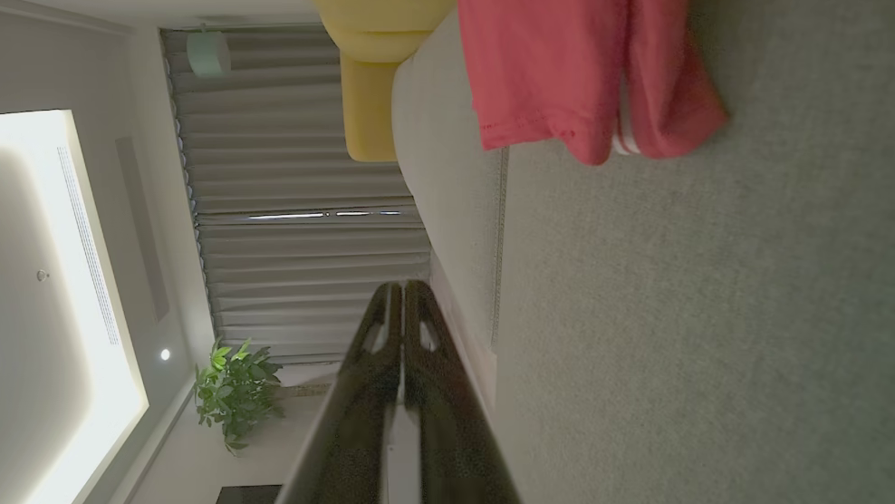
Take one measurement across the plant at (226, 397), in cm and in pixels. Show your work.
Real size: about 57.5 cm
Edge pixels: (196, 402), (274, 391)
Apparent size = sqrt((274 - 196)^2 + (402 - 391)^2) = 79 px
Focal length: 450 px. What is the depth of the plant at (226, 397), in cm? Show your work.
Distance = focal length * real size / apparent size = 450 * 57.5 / 79 = 327.5 cm
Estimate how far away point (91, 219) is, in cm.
282.9
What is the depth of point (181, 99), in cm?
341.1
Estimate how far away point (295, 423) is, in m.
3.566
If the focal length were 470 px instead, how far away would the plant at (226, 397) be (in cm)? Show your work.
Distance = focal length * real size / apparent size = 470 * 57.5 / 79 = 342.1 cm
